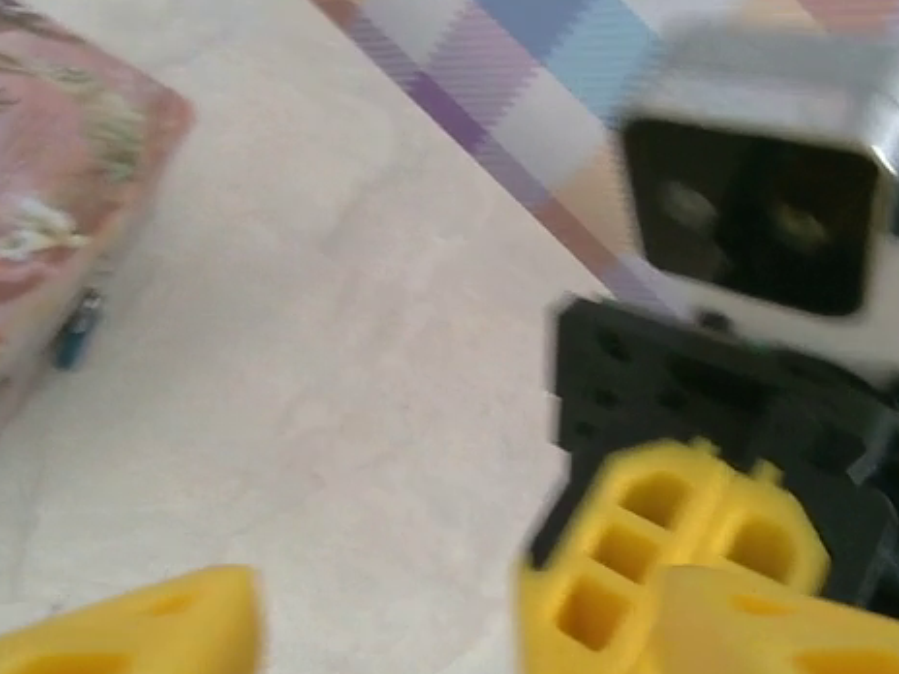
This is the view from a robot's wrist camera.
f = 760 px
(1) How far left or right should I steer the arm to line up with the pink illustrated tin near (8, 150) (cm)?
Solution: left 19.9 centimetres
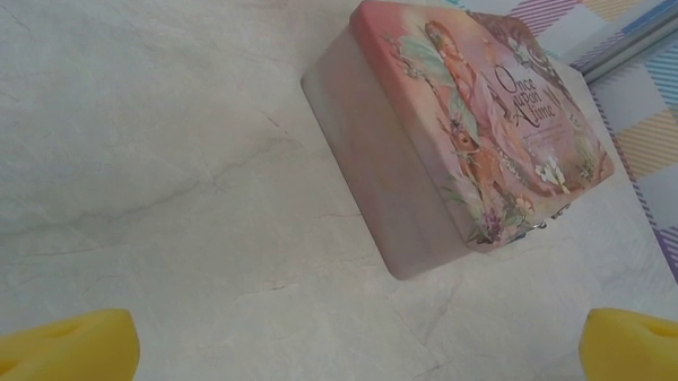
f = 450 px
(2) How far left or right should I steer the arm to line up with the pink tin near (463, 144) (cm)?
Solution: right 6.8 centimetres
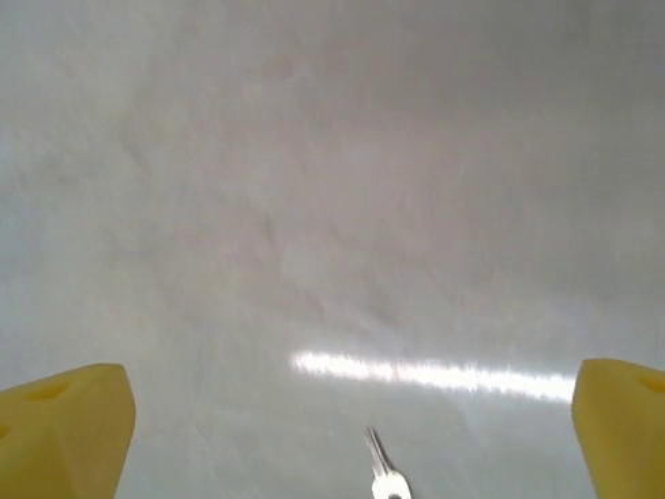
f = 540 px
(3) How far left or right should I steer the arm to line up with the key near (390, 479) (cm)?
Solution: right 1.6 centimetres
